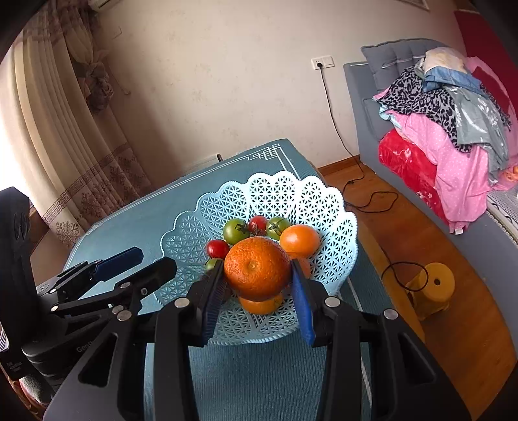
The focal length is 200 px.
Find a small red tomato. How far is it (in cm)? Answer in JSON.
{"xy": [216, 249], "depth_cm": 23.0}
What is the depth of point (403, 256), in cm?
81.9
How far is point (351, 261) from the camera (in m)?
0.134
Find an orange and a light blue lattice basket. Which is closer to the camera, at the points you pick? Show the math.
Orange: at (258, 269), depth ≈ 9.8 cm
Light blue lattice basket: at (304, 200), depth ≈ 23.9 cm
Comparison: 9.8 < 23.9
Closer: orange
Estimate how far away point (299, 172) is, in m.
0.336
